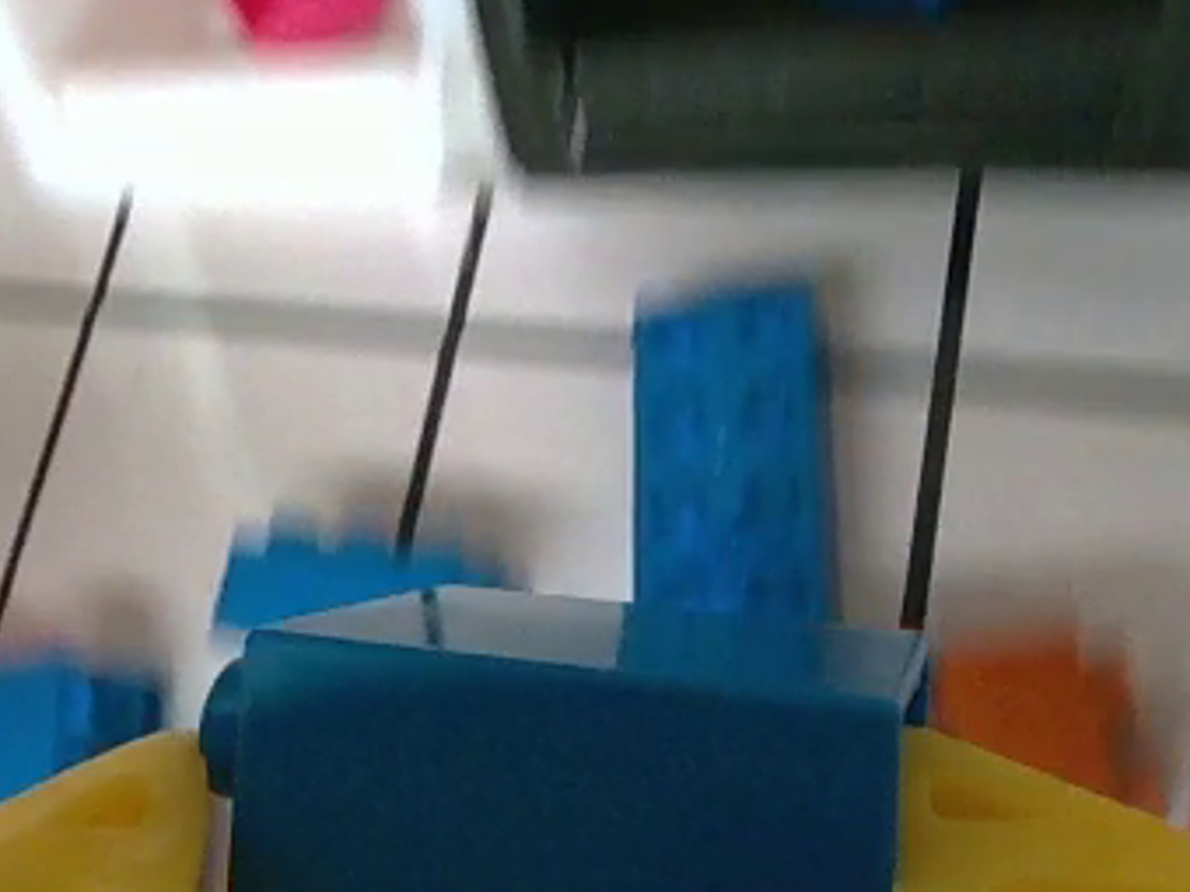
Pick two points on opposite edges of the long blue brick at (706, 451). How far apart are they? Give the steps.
True size ≈ 3.4 cm
Edges: (631, 451), (831, 451)
Apparent size = 831 - 631 = 200 px
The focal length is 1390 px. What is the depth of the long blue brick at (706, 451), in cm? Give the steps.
Distance from the camera = focal length * true size / apparent size = 1390 * 3.4 / 200 = 23.6 cm
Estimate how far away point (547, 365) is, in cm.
27.7
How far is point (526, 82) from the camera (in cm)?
24.6
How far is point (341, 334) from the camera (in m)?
0.301
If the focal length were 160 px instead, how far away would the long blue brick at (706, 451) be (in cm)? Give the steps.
Distance from the camera = focal length * true size / apparent size = 160 * 3.4 / 200 = 2.7 cm
